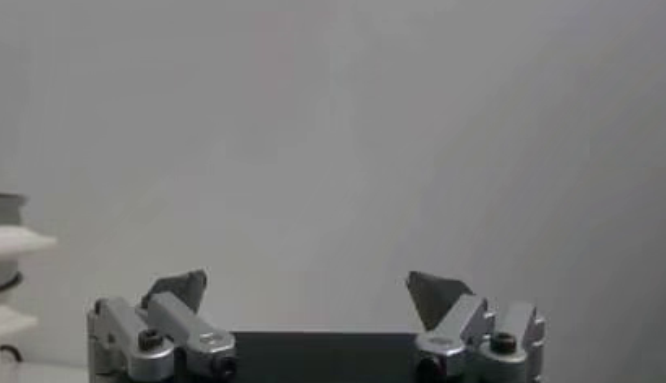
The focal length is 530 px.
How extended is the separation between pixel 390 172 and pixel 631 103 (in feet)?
0.930

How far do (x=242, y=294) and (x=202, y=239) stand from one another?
0.086 meters

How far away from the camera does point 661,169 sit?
63.6cm

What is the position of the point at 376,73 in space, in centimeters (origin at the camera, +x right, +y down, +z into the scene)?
(5.1, -14.4, 65.0)

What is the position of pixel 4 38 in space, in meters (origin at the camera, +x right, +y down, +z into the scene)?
(-0.456, -0.212, 0.682)

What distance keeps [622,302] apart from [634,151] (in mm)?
172

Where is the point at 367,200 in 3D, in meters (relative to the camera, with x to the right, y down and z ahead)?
(0.040, 0.010, 0.652)

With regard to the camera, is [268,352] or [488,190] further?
[488,190]

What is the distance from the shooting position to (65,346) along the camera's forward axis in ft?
2.206

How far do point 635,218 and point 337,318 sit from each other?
36.1 centimetres

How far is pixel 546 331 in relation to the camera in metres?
0.649

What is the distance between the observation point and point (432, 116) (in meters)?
0.646

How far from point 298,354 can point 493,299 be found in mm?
527

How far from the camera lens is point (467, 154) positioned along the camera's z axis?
0.645 m

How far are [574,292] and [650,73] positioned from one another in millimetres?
265

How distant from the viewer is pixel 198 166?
66.8 cm

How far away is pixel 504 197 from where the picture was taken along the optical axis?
0.644 metres

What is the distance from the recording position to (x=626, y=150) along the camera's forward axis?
63.6 cm

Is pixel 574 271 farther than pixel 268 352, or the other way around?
pixel 574 271

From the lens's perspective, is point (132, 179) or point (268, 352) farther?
point (132, 179)

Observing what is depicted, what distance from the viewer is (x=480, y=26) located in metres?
0.641
